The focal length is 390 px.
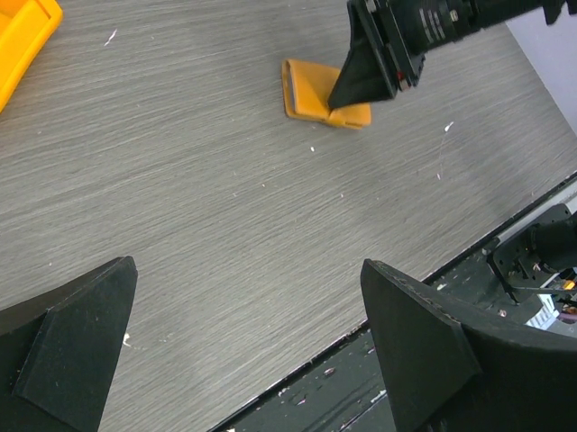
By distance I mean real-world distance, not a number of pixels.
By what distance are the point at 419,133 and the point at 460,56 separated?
194 millimetres

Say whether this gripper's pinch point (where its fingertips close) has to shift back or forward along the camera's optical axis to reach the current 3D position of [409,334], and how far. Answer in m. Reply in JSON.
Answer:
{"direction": "back", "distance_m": 0.041}

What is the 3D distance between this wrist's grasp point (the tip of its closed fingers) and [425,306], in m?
0.071

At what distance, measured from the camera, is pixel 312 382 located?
0.364m

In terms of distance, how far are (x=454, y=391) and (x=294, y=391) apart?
11.71 inches

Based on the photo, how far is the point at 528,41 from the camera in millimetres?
724

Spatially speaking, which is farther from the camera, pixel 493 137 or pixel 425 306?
pixel 493 137

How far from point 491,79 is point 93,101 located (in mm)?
599

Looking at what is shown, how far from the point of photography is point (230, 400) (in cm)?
32.7

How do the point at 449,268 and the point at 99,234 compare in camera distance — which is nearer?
the point at 99,234

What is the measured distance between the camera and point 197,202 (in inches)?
14.39

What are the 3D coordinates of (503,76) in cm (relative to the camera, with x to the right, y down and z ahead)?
(35.0, -22.8, 66.7)

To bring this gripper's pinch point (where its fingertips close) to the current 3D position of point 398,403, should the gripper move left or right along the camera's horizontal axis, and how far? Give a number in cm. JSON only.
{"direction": "right", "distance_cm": 4.8}

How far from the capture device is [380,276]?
131 millimetres

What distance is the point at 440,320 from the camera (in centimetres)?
9.0

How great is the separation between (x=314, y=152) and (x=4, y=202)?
0.305 metres

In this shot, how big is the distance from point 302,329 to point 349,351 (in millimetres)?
55

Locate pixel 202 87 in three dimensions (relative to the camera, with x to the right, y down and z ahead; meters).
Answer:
(-0.092, -0.136, 0.406)

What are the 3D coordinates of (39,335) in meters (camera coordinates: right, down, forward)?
(-0.053, 0.025, 0.078)

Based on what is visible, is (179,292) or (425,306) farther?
(179,292)

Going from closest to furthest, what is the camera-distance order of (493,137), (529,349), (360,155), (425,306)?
(529,349), (425,306), (360,155), (493,137)

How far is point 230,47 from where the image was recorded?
438 mm

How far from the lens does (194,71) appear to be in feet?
1.337

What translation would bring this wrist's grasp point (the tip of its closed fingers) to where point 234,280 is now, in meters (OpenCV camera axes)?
(-0.034, 0.041, 0.212)

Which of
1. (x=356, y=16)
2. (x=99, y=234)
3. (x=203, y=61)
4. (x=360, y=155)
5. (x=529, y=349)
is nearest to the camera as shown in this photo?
(x=529, y=349)

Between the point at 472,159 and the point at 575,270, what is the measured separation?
0.215 metres

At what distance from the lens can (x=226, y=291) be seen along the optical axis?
35.3cm
